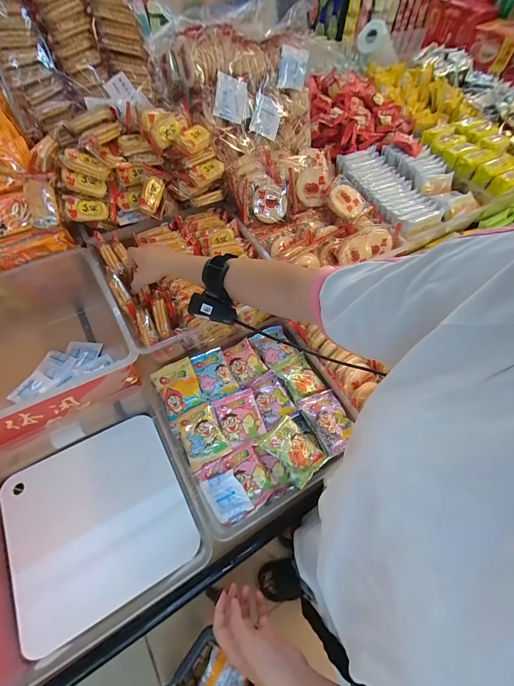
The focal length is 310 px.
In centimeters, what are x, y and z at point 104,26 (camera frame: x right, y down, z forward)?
(-28.1, -58.2, 56.5)

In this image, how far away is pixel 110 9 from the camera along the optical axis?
56.0 cm

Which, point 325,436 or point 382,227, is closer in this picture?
point 325,436

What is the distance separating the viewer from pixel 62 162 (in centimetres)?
55.0

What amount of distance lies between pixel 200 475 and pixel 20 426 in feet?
0.945

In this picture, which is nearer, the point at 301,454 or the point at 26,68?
the point at 301,454

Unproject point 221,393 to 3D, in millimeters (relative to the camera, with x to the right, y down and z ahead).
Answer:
(-66, 93, 565)

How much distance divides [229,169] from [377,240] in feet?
1.140

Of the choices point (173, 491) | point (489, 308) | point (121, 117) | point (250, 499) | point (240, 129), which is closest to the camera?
point (489, 308)

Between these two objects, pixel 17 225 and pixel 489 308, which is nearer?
pixel 489 308

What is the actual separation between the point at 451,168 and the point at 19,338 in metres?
1.148

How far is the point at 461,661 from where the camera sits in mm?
157

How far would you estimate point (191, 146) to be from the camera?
1.953 ft

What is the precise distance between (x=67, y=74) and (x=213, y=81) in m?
0.268

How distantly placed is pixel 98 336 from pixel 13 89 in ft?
1.568

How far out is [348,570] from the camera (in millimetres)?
299

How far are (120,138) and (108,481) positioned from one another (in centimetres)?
64.7

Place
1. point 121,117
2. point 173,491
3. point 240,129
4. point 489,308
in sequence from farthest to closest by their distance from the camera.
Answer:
point 240,129 → point 121,117 → point 173,491 → point 489,308

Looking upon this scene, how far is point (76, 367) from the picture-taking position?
1.993ft

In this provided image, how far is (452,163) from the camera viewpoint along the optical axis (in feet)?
2.772

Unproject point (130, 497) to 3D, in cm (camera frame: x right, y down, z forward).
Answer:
(-21.8, 26.6, 52.9)

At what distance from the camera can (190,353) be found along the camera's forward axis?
0.581 meters

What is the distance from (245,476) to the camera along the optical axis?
488 millimetres
